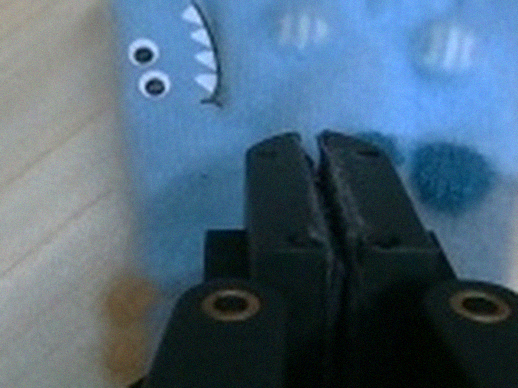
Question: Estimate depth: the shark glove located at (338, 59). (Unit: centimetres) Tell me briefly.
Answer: 12.5 cm.

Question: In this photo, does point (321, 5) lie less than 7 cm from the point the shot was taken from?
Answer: No.

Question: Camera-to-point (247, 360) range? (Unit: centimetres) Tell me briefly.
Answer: About 6.5 cm from the camera.

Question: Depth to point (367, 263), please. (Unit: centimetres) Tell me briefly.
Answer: It's 8.0 cm away.

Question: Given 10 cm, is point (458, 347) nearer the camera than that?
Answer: Yes.

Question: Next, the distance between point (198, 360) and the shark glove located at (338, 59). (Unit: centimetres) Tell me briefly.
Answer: About 7.4 cm apart.

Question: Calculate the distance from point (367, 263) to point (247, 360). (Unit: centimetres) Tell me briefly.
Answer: My estimate is 2.1 cm.

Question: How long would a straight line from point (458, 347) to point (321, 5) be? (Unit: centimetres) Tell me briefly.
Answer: approx 8.0 cm

